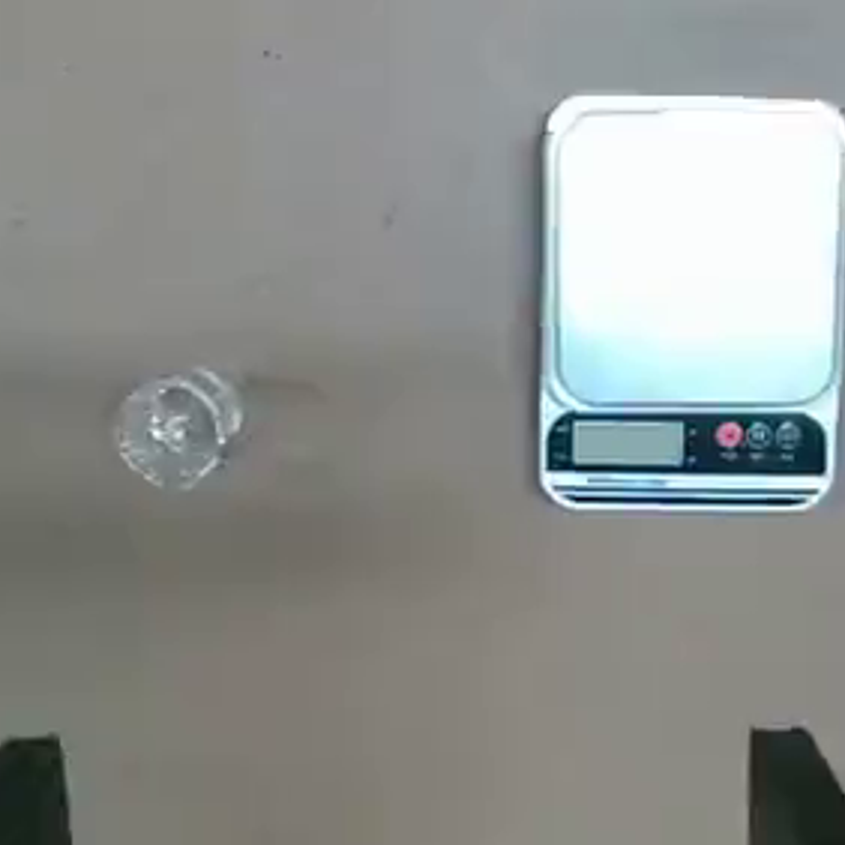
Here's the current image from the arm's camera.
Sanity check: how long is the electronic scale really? Roughly 20.0 cm.
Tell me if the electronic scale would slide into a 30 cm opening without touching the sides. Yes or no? Yes
